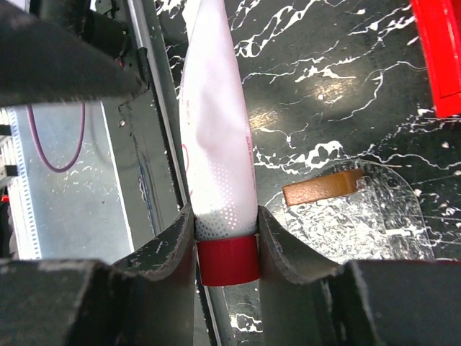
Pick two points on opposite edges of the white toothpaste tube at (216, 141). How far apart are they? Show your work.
Real span ≈ 3.3 cm
Edges: (182, 147), (251, 137)
Apparent span = sqrt((251 - 182)^2 + (147 - 137)^2) = 70 px
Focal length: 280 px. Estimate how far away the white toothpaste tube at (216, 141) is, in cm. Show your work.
Depth = focal length * real span / apparent span = 280 * 3.3 / 70 = 13.2 cm
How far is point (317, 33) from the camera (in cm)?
30.8
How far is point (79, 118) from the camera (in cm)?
54.9
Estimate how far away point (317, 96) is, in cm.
31.2
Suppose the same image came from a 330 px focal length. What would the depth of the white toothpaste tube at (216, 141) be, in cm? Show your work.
Depth = focal length * real span / apparent span = 330 * 3.3 / 70 = 15.6 cm
